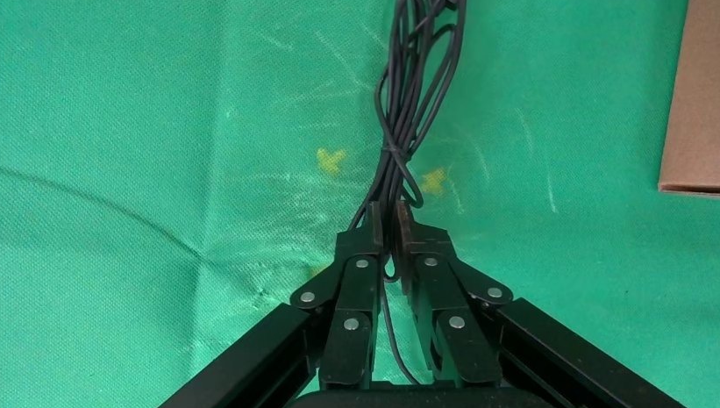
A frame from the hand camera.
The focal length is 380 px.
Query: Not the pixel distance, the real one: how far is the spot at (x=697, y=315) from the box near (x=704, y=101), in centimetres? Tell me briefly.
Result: Looks like 13.3 cm.
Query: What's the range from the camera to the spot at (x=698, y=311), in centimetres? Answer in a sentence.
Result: It's about 23.5 cm away.
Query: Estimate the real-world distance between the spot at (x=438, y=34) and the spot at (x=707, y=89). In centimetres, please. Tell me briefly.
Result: About 14.8 cm, straight-line.
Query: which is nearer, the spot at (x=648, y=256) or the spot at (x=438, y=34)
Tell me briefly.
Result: Going with the spot at (x=438, y=34).
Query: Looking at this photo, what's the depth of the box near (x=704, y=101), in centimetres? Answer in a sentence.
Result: The depth is 20.0 cm.
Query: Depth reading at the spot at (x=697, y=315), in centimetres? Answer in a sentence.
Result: That's 23.6 cm.
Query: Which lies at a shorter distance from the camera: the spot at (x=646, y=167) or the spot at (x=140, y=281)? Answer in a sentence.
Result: It's the spot at (x=140, y=281).
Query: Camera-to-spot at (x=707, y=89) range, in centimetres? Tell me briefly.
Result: 20.0 cm from the camera.
